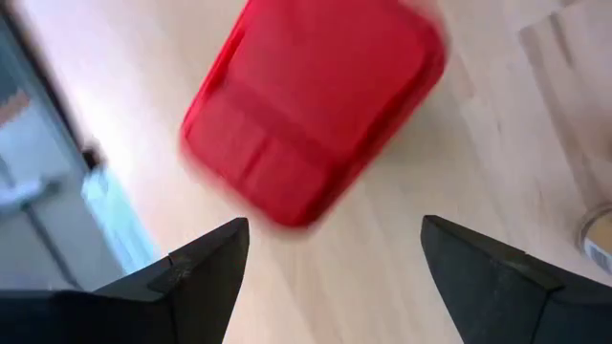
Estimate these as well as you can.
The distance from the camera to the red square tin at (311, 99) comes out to 7.5 centimeters.
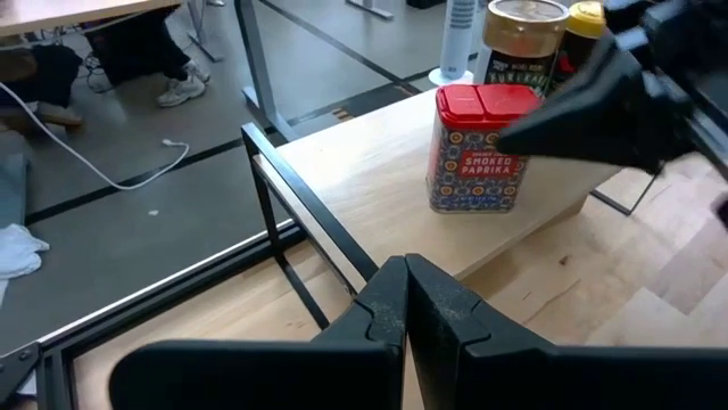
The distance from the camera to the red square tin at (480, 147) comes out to 23.4 centimeters.
